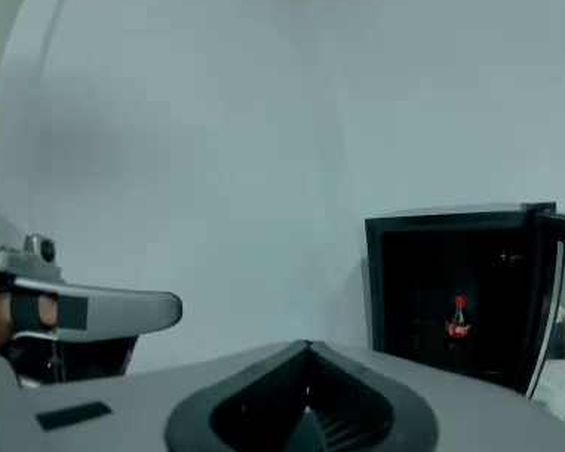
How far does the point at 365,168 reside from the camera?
2.741 feet

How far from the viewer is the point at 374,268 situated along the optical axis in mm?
497

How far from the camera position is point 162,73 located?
51.2 cm

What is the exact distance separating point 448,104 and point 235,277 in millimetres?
896

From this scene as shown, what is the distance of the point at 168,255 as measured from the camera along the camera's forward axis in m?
0.52

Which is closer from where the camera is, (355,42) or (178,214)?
(178,214)

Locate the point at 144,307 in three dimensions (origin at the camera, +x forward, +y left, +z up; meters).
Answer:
(0.126, 0.087, -0.049)

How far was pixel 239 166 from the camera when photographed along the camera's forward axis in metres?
0.67

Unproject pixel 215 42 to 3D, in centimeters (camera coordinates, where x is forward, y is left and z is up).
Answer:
(61.9, 23.2, 59.7)

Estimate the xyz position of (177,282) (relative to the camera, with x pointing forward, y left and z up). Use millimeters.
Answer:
(524, 260, -135)

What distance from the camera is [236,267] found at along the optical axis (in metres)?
0.64

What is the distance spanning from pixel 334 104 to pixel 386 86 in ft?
0.73

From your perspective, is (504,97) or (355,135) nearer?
(504,97)

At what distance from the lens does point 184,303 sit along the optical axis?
53.0 centimetres

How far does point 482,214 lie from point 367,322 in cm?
68.5

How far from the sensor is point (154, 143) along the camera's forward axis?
50.7 centimetres

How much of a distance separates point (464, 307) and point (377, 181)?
0.55 m

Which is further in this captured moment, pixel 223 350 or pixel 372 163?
pixel 372 163

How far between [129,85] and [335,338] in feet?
3.82

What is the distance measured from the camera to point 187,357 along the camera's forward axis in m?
0.51

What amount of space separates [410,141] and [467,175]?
237mm
